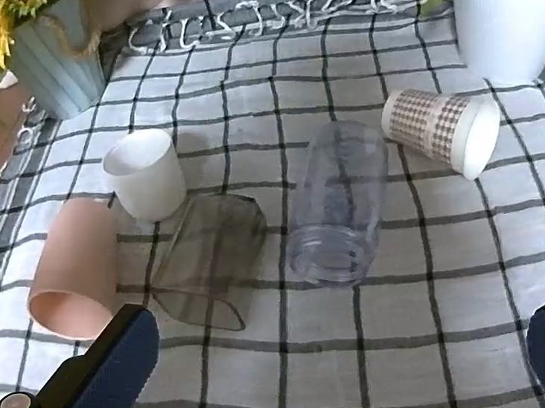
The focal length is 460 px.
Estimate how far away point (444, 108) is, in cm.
39.0
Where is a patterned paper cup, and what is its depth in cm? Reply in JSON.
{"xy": [456, 131], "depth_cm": 37.7}
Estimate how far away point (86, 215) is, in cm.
34.9
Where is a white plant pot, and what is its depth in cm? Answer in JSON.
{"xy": [510, 10], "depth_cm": 42.3}
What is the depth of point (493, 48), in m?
0.475
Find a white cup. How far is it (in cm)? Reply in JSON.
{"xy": [138, 187], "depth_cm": 36.8}
